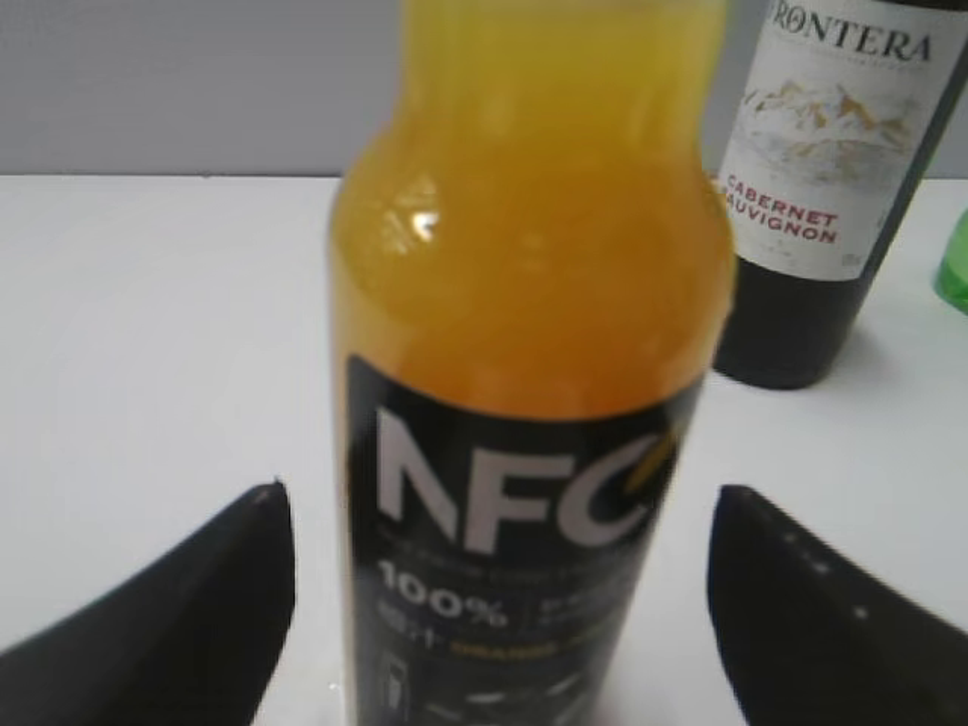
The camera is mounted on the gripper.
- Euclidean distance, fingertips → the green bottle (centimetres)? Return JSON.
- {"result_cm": 29.5}
